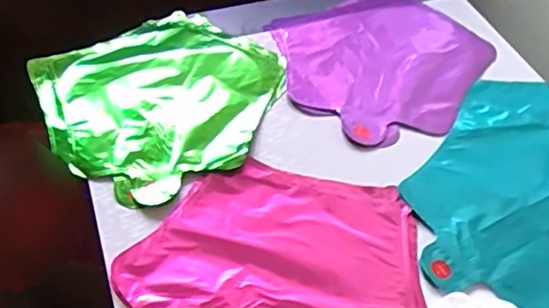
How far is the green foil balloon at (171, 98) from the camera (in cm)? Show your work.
Endpoints: (49, 147), (285, 67)
Real size ≈ 25.1 cm
Size in pixels = √((285 - 49)² + (147 - 67)²) = 249 px
Focal length ≈ 570 px
Depth = focal length × real size / size in pixels = 570 × 25.1 / 249 = 57.5 cm
